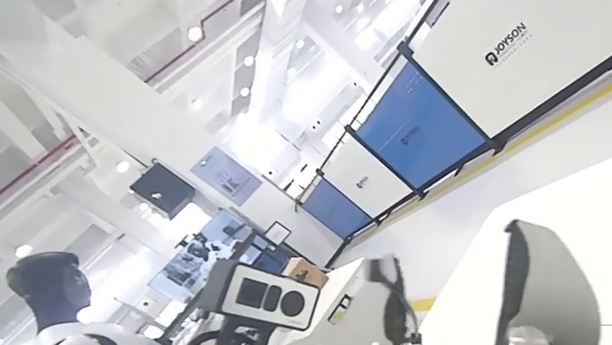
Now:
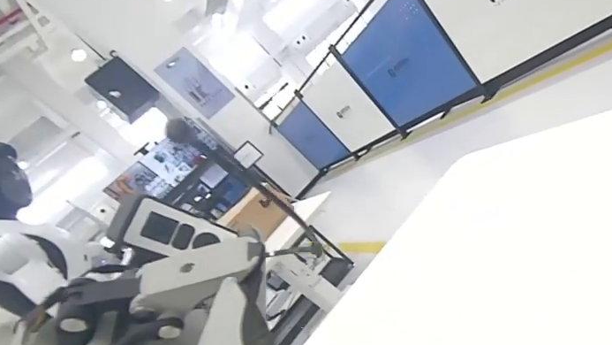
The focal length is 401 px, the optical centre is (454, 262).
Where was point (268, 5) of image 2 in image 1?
[286, 100]
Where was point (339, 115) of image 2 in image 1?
[359, 186]
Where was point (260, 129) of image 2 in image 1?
[287, 209]
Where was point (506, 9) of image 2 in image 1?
[505, 69]
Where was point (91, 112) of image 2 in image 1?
[134, 215]
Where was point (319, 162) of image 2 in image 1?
[343, 231]
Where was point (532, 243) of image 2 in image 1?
[596, 281]
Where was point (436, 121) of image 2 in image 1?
[451, 179]
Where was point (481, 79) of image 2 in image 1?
[490, 134]
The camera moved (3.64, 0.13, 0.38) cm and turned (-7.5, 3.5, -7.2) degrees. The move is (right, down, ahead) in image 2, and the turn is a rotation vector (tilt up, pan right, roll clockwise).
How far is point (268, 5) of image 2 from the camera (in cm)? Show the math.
In image 1: (286, 100)
Lens distortion: small
Without the rotation = (286, 100) rotated by (7.5, -3.5, 7.2) degrees = (271, 5)
Parallax in x = 271 - 268 = 3 px, too small to triangulate
Depth ~ 507.8 cm
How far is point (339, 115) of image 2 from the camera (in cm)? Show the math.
In image 1: (359, 186)
Lens distortion: small
Without the rotation = (359, 186) rotated by (7.5, -3.5, 7.2) degrees = (343, 115)
Parallax in x = 343 - 339 = 4 px, too small to triangulate
Depth ~ 422.3 cm
